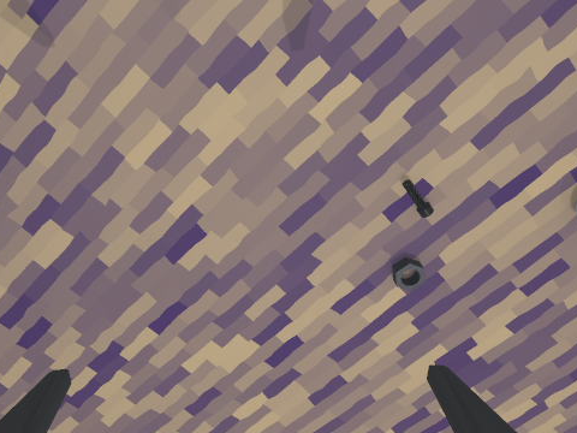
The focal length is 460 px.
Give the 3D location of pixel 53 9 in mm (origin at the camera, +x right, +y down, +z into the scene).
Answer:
(-111, -98, 208)

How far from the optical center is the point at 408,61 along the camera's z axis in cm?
22.8

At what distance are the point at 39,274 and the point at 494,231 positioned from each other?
26.6 cm

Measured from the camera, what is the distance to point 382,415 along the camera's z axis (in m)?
0.32

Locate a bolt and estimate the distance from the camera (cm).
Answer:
(418,200), 25.0 cm

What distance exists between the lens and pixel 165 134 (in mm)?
234

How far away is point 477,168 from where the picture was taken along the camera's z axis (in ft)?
0.82

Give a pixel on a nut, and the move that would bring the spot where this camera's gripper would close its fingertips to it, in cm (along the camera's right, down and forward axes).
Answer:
(411,280), offset (8.1, -0.2, 15.7)

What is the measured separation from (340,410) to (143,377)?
5.31 inches

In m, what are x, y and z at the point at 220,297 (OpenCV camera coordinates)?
(-0.041, 0.049, 0.274)

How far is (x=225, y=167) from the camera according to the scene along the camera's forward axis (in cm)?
24.3

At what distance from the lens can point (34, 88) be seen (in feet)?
0.73

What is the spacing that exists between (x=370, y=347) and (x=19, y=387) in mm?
234

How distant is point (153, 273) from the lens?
0.27 meters

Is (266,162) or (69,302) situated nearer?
(266,162)

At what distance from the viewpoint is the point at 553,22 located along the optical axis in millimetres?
225

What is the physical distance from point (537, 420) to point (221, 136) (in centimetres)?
28.8
